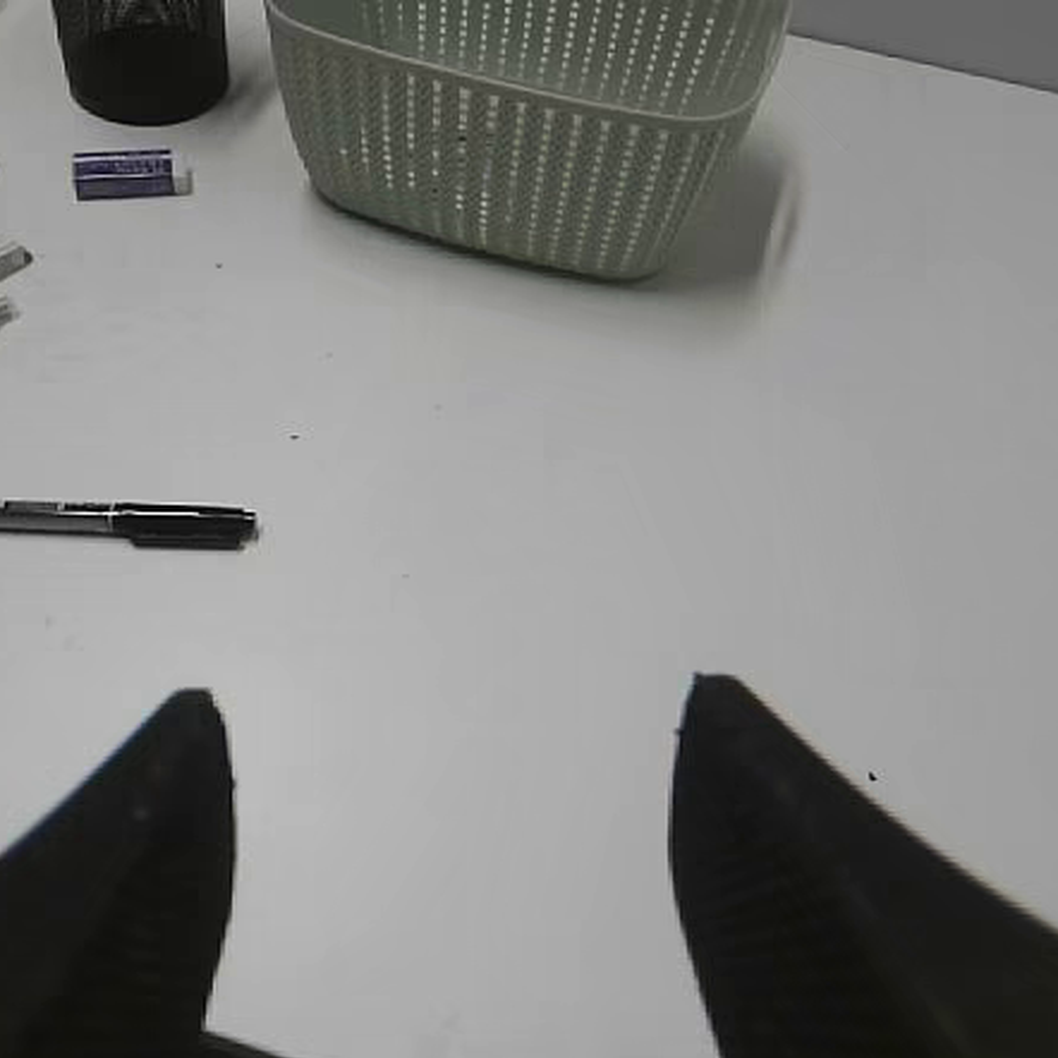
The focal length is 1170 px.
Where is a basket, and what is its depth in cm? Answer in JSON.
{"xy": [554, 132], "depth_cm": 45.0}
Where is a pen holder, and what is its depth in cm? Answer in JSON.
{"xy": [144, 61], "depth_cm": 53.5}
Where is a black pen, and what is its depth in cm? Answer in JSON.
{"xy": [149, 525], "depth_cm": 40.7}
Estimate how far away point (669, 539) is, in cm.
42.6
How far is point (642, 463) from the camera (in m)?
0.447
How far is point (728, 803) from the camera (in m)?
0.102
